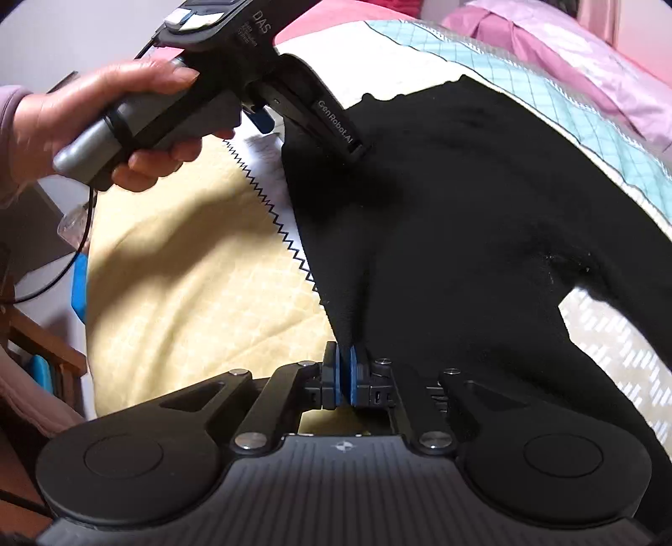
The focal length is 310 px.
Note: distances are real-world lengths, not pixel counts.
### Estimate the distance that separates pixel (512, 207) and pixel (232, 228). Tell me briefly.
The distance is about 21.5 cm.

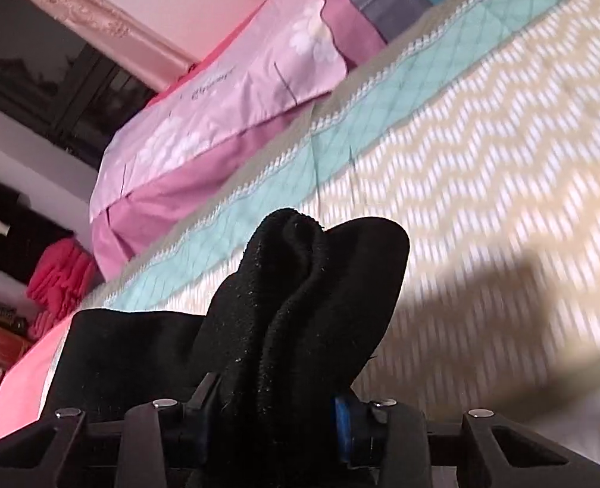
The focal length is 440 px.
### Estimate the distance that separates pixel (147, 167) and pixel (108, 163). Tell me briefly.
The distance is about 29.3 cm.

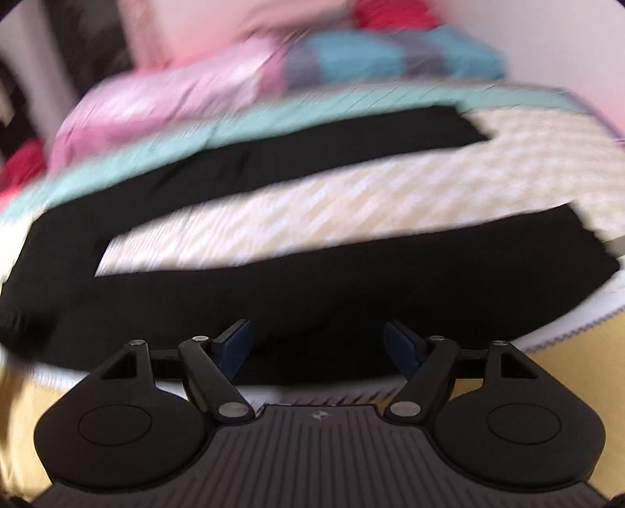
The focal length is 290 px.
### Estimate the distance that separates pixel (248, 390) and pixel (479, 237). Tell me briefly.
The distance is about 20.2 cm.

